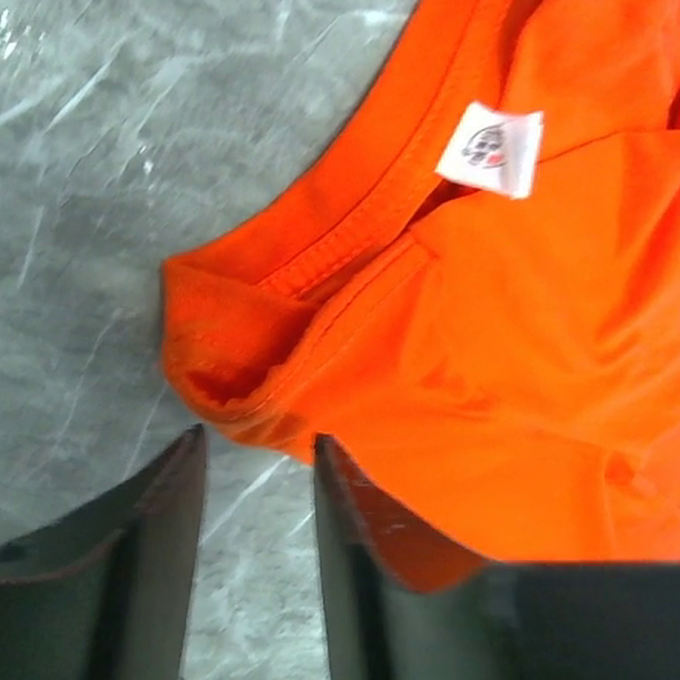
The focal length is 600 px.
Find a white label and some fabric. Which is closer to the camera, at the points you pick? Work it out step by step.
White label: pixel (491, 153), depth ≈ 17.7 cm
Fabric: pixel (546, 368), depth ≈ 24.1 cm
Comparison: 17.7 < 24.1
Closer: white label
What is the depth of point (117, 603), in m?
0.075
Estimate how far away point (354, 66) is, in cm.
16.7
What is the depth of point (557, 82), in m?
0.188
